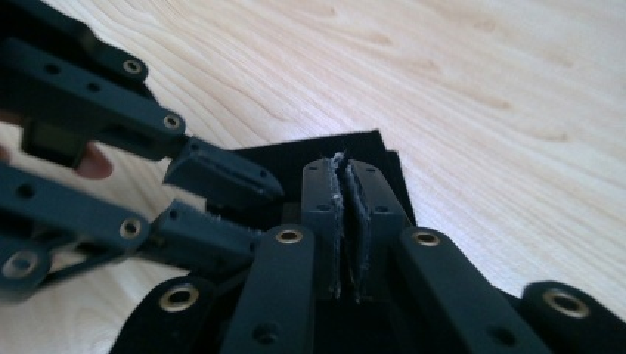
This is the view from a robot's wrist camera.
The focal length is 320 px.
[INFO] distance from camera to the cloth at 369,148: 17 cm
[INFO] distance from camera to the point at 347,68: 20 cm
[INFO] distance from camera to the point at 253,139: 18 cm
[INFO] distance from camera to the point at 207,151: 12 cm
